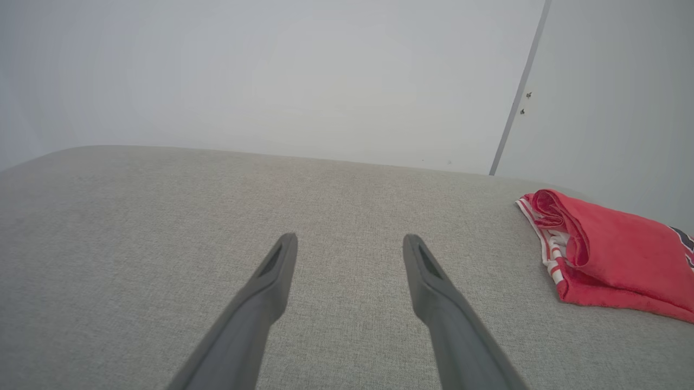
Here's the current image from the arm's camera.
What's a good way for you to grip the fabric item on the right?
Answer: Pinch a folded edge gently
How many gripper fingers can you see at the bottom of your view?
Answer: Two fingers
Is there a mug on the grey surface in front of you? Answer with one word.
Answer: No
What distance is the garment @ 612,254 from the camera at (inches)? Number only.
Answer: 9.3
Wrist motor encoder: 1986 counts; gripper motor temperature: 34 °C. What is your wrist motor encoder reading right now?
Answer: My wrist motor encoder reads 1986 counts.
